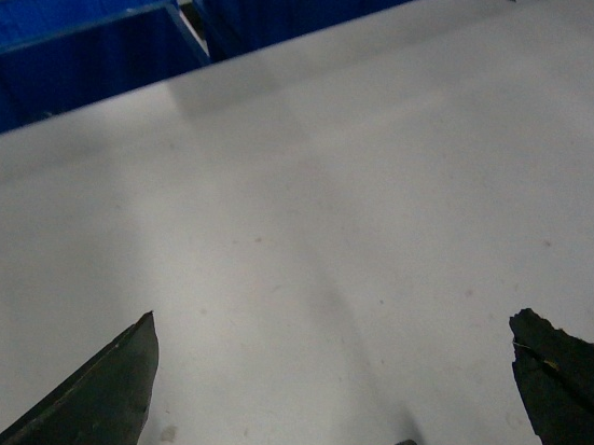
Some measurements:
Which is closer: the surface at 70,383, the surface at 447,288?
surface at 70,383

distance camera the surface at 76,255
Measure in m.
0.183

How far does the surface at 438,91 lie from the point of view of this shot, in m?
0.235

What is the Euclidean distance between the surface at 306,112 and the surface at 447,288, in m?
0.114

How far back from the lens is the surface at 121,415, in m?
0.081

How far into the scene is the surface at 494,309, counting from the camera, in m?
0.164

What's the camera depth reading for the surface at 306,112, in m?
0.227

